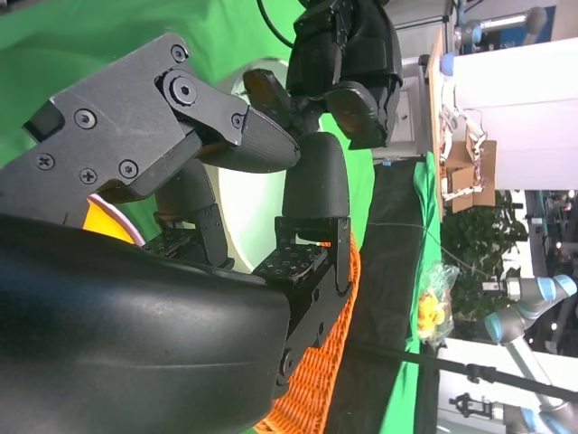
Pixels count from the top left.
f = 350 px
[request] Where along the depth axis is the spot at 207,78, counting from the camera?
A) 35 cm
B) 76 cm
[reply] A
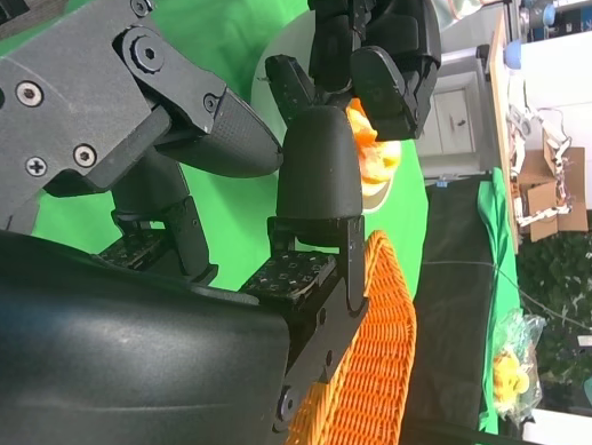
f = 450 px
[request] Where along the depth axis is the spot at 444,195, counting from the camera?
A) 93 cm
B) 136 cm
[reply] B
